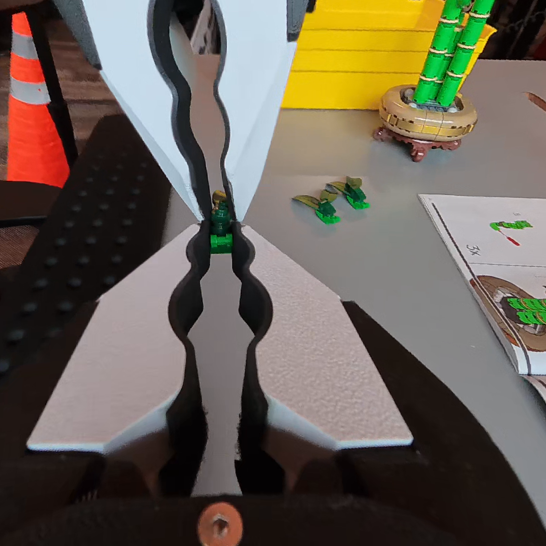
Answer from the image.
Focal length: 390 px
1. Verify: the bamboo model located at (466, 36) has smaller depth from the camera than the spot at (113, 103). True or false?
true
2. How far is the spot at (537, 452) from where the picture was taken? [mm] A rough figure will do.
approx. 234 millimetres
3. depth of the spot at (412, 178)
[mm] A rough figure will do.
approx. 426 millimetres
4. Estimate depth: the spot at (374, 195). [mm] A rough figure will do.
approx. 398 millimetres
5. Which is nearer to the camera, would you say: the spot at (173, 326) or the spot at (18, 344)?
the spot at (173, 326)
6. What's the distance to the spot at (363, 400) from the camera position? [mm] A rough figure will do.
approx. 74 millimetres
